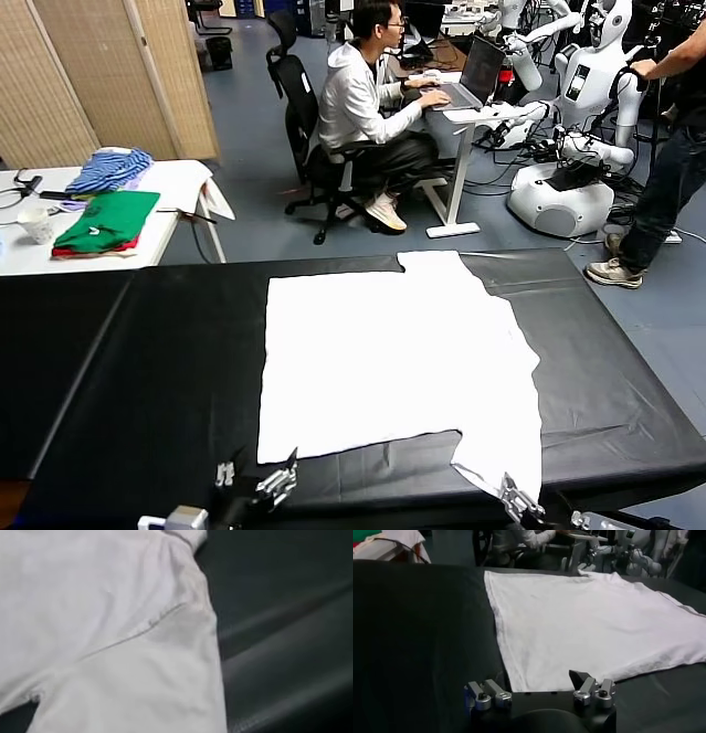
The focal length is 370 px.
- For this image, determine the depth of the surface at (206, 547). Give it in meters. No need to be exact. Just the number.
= 0.40
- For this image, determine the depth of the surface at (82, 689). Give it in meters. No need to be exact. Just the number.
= 0.29
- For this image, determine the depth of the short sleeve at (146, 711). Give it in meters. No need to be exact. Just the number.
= 0.27
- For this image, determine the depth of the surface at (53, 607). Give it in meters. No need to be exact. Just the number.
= 0.38
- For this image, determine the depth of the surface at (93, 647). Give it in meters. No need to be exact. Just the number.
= 0.33
